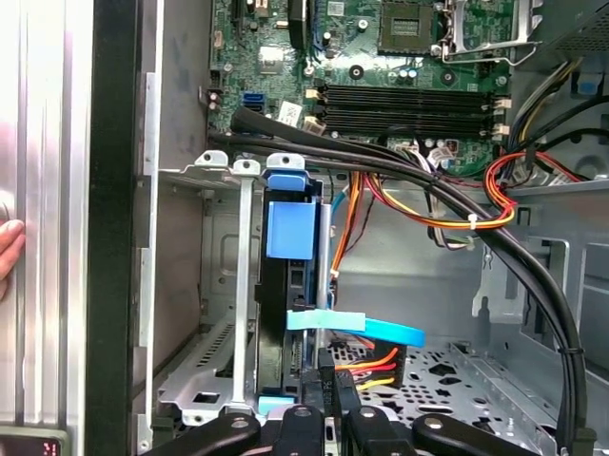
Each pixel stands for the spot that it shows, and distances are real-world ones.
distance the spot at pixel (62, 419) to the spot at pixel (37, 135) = 261 mm.
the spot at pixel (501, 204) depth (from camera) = 257 mm.
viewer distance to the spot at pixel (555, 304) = 202 mm.
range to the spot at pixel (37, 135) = 331 mm.
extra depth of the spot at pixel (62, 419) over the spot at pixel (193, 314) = 50 mm.
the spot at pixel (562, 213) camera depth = 232 mm.
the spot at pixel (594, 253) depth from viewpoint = 264 mm.
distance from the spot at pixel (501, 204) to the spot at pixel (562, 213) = 36 mm.
